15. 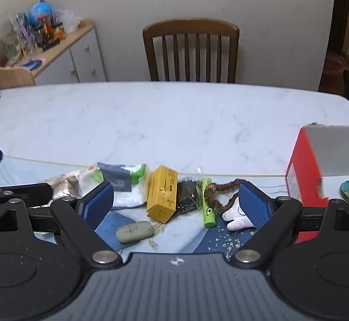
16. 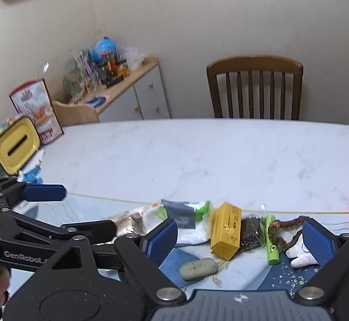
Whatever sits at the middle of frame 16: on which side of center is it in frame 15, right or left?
left
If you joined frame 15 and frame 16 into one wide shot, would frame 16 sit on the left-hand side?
yes
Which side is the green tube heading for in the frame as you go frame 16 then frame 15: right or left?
left
